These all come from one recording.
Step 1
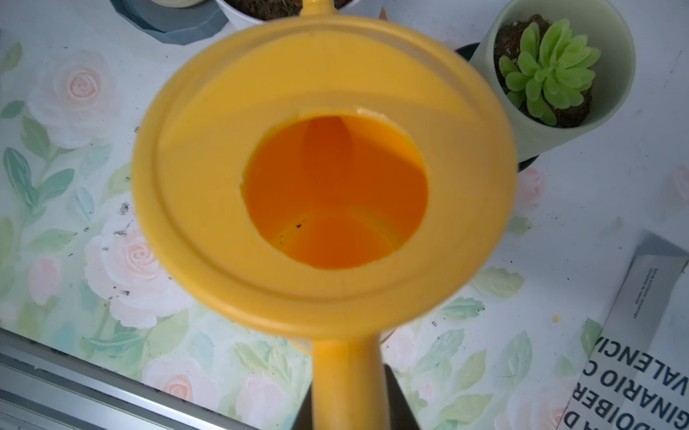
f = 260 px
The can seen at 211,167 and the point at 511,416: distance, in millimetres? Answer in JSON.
{"answer_mm": 341}

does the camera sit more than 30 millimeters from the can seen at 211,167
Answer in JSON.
{"answer": true}

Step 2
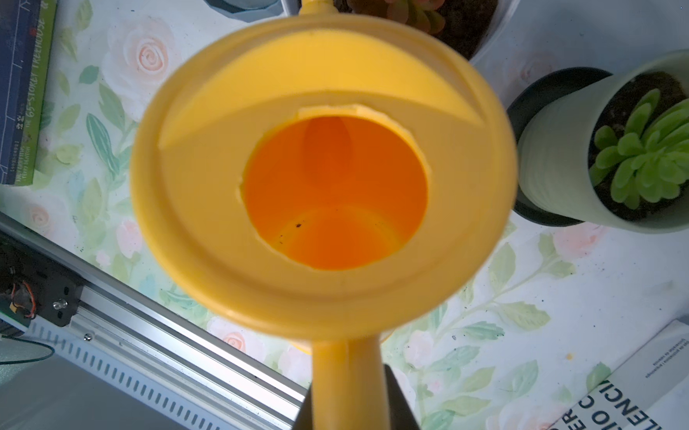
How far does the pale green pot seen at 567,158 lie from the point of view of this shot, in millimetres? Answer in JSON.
{"answer_mm": 178}

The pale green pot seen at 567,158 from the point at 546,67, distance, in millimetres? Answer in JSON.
{"answer_mm": 120}

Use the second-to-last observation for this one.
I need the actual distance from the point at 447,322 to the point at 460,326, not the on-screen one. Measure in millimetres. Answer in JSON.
{"answer_mm": 14}

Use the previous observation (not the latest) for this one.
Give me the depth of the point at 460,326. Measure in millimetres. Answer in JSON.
{"answer_mm": 261}

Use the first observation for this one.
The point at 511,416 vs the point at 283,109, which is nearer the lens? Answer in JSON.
{"answer": "point at 283,109"}

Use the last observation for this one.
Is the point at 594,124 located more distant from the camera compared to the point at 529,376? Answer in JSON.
{"answer": false}

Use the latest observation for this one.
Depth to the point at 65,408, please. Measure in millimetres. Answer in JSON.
{"answer_mm": 355}

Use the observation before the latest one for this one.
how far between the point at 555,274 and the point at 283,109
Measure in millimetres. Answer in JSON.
{"answer_mm": 319}

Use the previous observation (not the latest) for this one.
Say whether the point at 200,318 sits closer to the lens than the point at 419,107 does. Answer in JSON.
{"answer": false}

